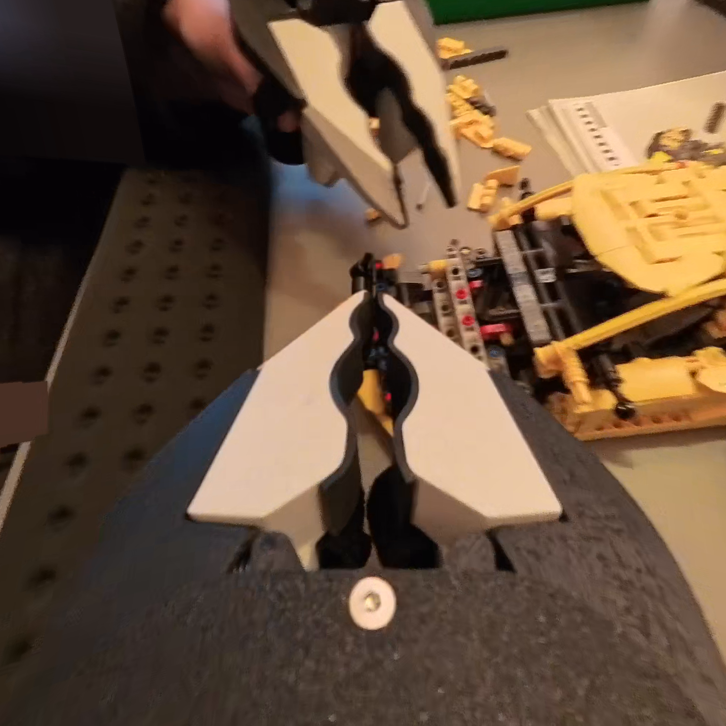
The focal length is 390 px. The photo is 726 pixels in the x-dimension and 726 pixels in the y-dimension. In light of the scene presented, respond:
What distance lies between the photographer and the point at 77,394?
192 mm

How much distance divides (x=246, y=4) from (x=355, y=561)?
240mm

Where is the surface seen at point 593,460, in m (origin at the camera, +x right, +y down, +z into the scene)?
(0.044, 0.018, 0.073)

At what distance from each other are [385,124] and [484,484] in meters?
0.208

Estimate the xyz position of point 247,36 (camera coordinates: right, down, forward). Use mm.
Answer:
(-48, -139, 156)

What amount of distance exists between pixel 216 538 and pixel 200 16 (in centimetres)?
27.6

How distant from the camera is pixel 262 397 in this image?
0.090 m

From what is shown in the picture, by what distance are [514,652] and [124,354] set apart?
211 mm

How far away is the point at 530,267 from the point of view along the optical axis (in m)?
0.170

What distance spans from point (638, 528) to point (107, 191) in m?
0.403

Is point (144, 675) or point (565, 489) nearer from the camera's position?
point (144, 675)

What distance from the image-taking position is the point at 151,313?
0.698ft

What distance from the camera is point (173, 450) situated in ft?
0.257

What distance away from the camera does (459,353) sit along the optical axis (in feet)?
0.330

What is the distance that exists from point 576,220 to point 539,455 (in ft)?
0.392

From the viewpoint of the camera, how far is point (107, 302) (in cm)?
21.6

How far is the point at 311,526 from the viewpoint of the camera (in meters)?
0.072

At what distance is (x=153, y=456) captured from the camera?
178 millimetres

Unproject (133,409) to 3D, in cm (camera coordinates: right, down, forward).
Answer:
(-10.7, 2.0, 18.9)

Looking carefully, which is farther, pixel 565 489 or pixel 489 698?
pixel 565 489
